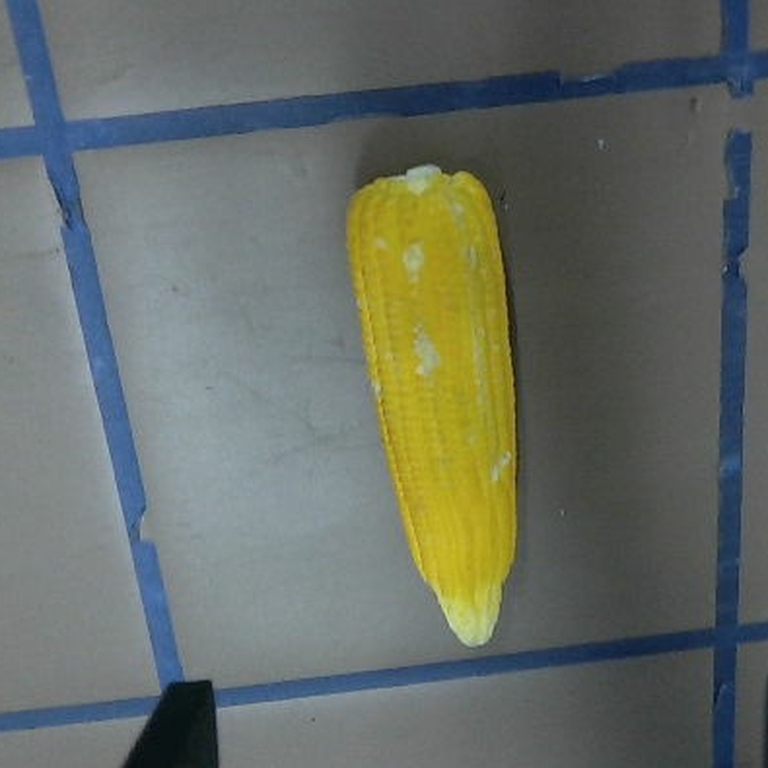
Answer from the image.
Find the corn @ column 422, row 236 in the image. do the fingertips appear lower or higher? lower
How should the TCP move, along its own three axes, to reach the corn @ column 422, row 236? left: 0.4 inches, then up: 3.4 inches, then forward: 5.0 inches
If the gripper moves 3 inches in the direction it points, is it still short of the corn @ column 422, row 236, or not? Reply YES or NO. YES
